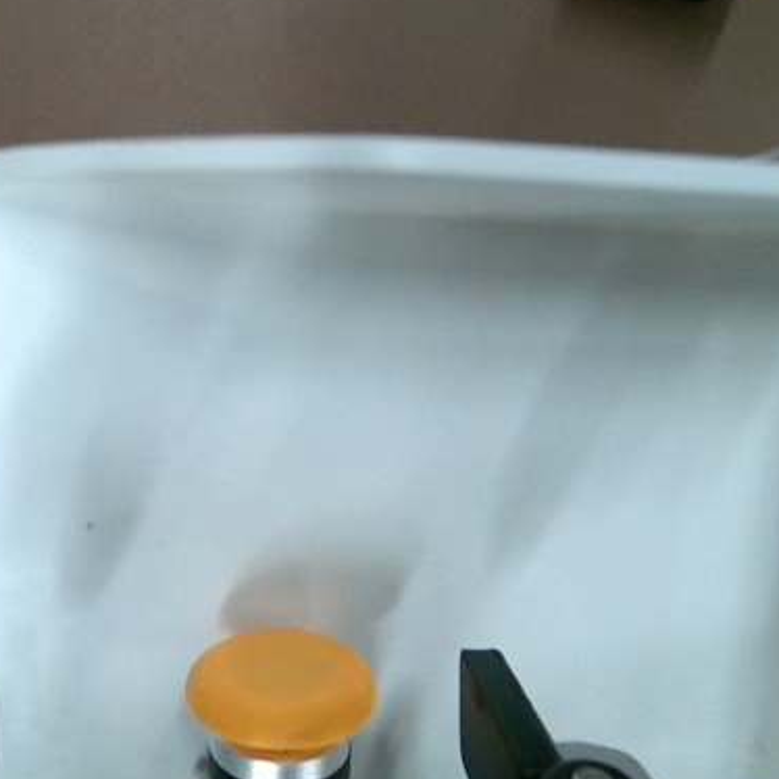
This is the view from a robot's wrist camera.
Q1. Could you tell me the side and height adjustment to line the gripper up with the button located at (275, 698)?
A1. 1 cm to the right / 0 cm down.

